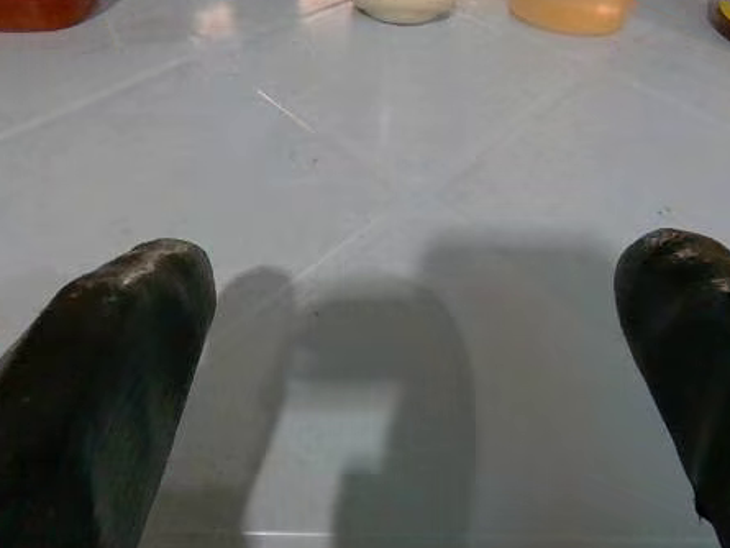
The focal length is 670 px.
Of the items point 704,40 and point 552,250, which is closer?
point 552,250

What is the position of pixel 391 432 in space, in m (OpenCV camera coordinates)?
(0.005, 0.031, 0.134)

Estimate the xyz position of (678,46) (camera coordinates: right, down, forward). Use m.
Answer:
(0.131, -0.095, 0.271)

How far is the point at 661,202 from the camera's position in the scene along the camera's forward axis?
19.4 cm

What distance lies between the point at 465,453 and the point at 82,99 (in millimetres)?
172

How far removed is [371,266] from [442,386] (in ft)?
0.128

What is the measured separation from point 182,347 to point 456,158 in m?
0.133

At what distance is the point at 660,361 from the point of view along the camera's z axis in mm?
91

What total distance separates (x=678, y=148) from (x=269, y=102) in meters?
0.136

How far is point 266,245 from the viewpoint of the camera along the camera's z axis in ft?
0.565

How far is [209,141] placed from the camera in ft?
0.673

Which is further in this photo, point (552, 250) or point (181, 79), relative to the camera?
point (181, 79)

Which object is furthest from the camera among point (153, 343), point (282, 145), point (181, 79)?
point (181, 79)

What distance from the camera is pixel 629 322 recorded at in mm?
100

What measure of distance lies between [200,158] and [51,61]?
0.088 meters

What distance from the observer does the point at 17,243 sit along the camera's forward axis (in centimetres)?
17.0

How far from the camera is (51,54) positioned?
24.5 centimetres

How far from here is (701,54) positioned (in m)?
0.267

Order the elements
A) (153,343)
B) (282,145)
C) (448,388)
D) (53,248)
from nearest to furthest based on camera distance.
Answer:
(153,343)
(448,388)
(53,248)
(282,145)

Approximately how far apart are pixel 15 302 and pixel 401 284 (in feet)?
0.294

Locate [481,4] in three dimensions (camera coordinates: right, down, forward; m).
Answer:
(0.053, -0.122, 0.295)

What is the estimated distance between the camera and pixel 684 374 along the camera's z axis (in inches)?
3.35

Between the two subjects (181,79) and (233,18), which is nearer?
(181,79)
